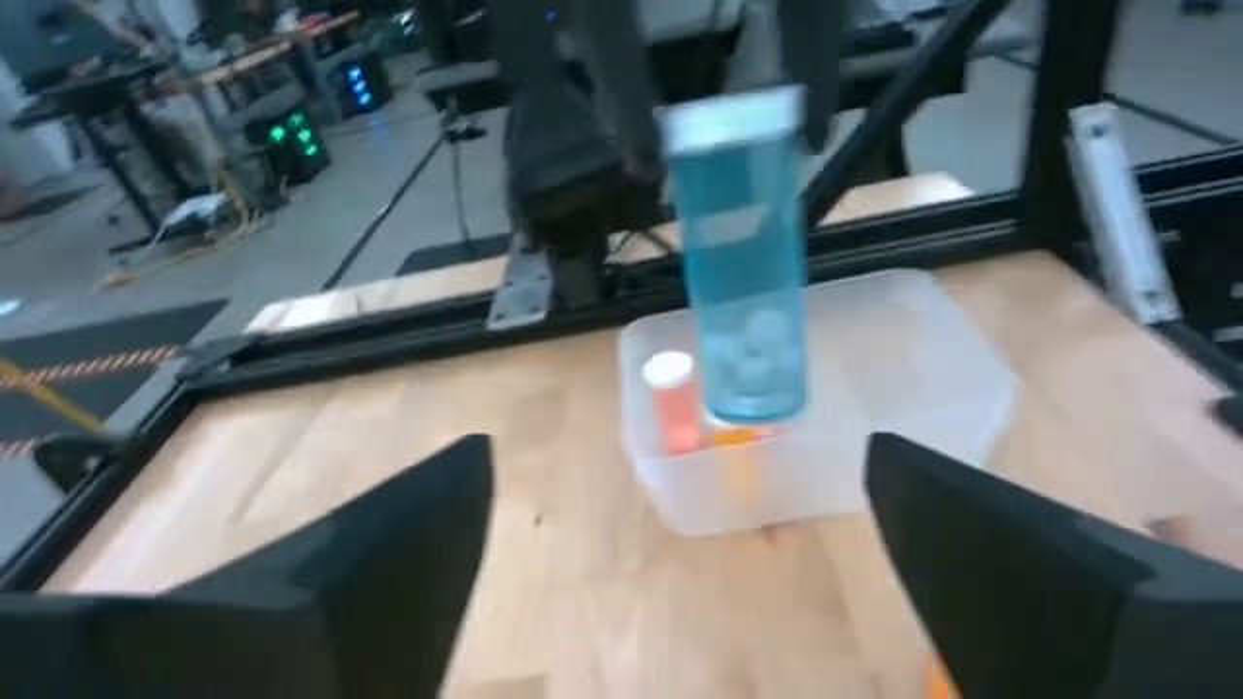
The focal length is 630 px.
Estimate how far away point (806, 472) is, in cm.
30.1
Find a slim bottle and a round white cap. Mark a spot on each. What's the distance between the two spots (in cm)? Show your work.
Slim bottle: at (731, 134), depth: about 10.2 cm
Round white cap: at (671, 366), depth: about 35.2 cm
Difference across the image: about 4.2 cm
Depth difference = 35.2 - 10.2 = 25.0 cm
Total distance = sqrt(difference across the image^2 + depth difference^2) = sqrt(4.2^2 + 25.0^2) = 25.4 cm
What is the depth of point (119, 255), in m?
3.807
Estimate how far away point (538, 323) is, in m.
0.510
